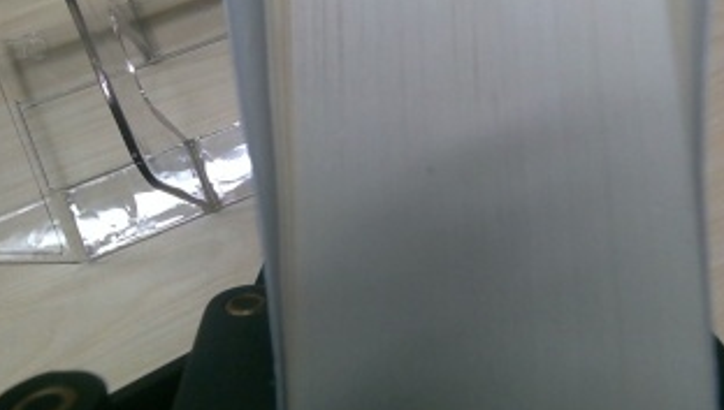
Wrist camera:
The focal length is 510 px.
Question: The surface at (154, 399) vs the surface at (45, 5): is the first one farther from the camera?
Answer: No

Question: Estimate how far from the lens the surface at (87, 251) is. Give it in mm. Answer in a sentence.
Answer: In this image, the depth of the surface at (87, 251) is roughly 294 mm.

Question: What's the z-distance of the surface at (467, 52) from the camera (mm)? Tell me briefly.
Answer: The scene depth at the surface at (467, 52) is 59 mm.

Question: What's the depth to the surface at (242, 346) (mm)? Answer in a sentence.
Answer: In this image, the depth of the surface at (242, 346) is roughly 78 mm.

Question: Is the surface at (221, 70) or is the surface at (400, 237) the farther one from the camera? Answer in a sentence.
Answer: Out of the surface at (221, 70) and the surface at (400, 237), the one further from the camera is the surface at (221, 70).

